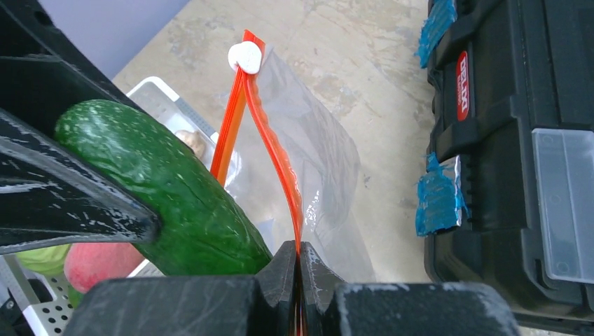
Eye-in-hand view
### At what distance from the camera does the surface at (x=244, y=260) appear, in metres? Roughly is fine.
Maybe 0.13 m.

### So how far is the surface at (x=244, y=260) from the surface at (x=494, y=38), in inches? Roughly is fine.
approx 11 in

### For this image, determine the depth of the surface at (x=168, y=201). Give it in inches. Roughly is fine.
Close to 4 in.

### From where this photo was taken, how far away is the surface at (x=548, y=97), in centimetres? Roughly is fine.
Roughly 22 cm.

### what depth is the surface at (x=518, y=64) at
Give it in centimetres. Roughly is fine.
Estimated at 23 cm.

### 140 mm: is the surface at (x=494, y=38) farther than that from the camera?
Yep

